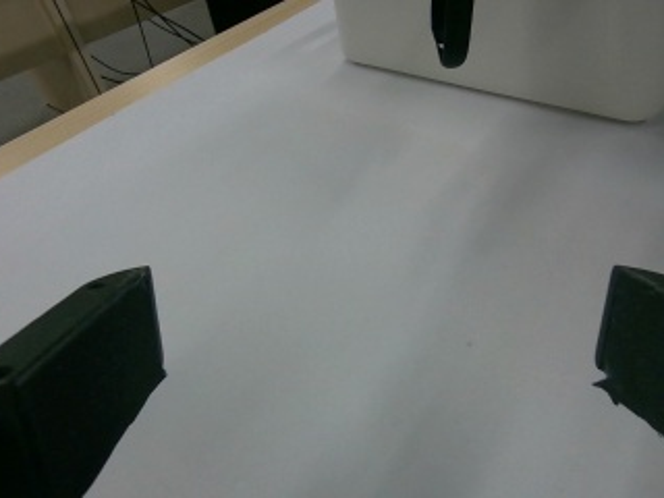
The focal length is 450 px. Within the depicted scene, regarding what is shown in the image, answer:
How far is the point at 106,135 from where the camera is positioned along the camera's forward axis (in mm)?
371

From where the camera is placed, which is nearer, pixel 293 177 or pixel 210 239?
pixel 210 239

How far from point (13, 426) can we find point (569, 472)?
0.18 meters

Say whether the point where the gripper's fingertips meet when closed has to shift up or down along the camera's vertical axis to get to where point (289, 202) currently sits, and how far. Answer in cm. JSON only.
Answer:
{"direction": "up", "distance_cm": 3.8}

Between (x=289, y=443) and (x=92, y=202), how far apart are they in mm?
223

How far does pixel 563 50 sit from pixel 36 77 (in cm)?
204.1

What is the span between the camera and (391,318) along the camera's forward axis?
8.73 inches

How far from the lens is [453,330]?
21.3cm

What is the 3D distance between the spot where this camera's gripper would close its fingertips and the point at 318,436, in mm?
101

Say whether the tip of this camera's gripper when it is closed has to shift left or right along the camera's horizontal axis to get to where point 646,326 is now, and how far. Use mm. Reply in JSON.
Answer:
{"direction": "right", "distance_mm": 45}

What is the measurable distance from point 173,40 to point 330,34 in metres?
1.47

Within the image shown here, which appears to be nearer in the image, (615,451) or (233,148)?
(615,451)

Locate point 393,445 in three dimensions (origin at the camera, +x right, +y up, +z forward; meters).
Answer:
(0.024, -0.078, 0.179)

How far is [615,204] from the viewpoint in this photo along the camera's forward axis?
0.26 m

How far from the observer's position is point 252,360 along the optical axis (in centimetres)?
21.2

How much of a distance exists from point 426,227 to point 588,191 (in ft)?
0.34

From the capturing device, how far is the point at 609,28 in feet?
0.91

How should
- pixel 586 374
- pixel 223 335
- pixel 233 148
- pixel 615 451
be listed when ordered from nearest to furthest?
1. pixel 615 451
2. pixel 586 374
3. pixel 223 335
4. pixel 233 148

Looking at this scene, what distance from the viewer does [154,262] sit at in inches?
10.35

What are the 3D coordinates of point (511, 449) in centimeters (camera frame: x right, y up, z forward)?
(7.0, -7.8, 17.3)

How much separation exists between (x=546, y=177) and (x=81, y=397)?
0.945 ft

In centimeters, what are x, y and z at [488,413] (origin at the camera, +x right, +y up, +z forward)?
(6.5, -6.8, 18.4)

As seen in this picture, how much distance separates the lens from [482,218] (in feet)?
0.87

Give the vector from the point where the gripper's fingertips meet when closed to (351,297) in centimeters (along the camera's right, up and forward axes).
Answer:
(-0.2, -1.8, 11.9)

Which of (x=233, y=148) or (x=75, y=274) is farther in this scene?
(x=233, y=148)

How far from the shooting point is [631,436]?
0.564 feet

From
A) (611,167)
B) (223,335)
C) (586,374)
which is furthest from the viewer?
(611,167)
